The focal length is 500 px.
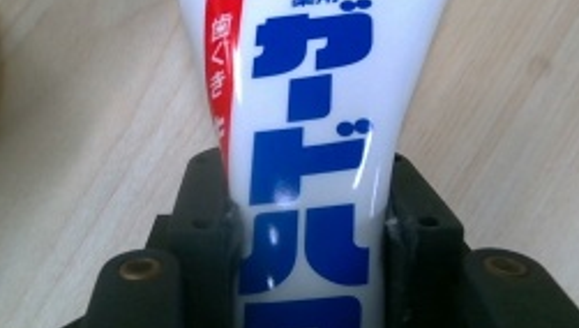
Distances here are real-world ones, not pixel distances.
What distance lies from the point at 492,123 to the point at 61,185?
109mm

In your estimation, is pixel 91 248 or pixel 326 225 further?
pixel 91 248

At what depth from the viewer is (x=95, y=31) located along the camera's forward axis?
12.3 centimetres

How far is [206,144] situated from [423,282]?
2.55 inches

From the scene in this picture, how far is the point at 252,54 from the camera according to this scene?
83mm

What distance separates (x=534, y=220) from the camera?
13.0 cm

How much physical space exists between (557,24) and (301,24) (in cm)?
8.8

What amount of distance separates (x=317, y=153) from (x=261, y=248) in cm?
1.8

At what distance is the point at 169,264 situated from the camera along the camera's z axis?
71 mm

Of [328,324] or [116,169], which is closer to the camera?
[328,324]

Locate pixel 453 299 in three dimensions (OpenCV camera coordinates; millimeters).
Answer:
(25, 21, 79)

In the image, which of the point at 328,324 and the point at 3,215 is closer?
the point at 328,324

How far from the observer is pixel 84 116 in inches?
4.73

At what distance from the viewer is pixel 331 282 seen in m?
0.082

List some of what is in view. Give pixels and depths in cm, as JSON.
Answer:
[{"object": "white toothpaste tube", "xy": [312, 86], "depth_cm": 8.3}]

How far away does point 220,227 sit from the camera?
7.4 cm

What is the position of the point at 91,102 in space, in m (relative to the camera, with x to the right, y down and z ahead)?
(-0.049, -0.015, 0.121)

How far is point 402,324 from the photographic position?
81 mm
